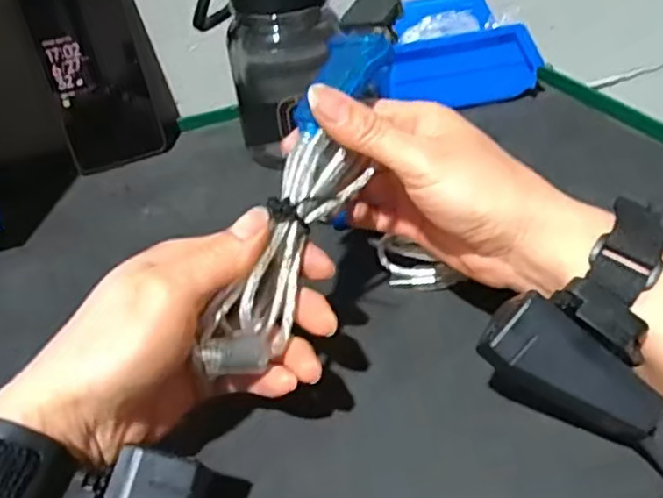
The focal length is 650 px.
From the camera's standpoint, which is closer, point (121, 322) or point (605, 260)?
point (121, 322)

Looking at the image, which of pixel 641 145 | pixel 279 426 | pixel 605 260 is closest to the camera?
pixel 605 260

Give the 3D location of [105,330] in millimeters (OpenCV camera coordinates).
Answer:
(-83, 30, 239)

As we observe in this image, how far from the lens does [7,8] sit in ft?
1.731

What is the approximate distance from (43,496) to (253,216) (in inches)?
5.29

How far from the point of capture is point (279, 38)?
0.482 m

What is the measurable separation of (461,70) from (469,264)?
0.968ft

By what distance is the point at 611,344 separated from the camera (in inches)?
10.13

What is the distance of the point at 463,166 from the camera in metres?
0.293

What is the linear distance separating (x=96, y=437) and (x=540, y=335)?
0.576ft

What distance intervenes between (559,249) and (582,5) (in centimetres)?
101.9

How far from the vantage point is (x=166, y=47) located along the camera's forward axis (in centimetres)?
55.8

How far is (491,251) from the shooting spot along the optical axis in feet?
0.992

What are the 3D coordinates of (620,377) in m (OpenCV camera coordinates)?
(0.114, 0.051, 0.257)

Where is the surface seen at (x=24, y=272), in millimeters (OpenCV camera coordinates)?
(-207, 16, 441)

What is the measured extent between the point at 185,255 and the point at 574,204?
169mm

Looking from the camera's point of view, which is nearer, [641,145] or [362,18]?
[362,18]

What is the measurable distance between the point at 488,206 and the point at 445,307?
9.7cm

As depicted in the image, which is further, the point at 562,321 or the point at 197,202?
the point at 197,202

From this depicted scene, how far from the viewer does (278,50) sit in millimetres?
484

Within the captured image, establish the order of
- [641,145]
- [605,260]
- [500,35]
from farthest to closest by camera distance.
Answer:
1. [500,35]
2. [641,145]
3. [605,260]

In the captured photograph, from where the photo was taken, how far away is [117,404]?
0.799 feet

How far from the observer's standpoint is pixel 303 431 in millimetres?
311
